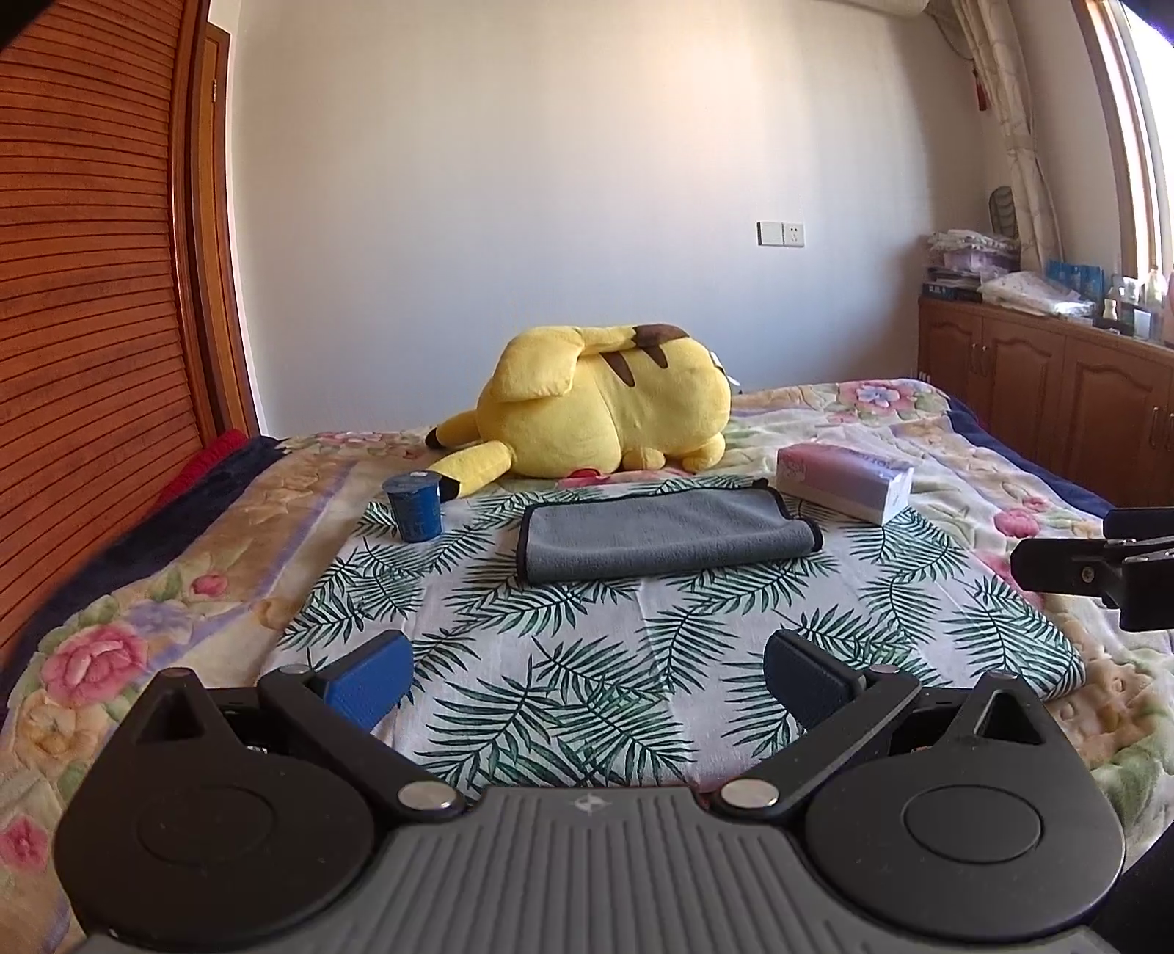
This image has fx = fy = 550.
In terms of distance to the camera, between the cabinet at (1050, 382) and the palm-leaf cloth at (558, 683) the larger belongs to the cabinet.
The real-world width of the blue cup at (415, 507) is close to 5.8 cm.
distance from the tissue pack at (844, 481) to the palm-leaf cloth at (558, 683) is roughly 40.0 cm
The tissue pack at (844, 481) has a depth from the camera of 57.2 cm.
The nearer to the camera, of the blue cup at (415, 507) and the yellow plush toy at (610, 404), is the blue cup.
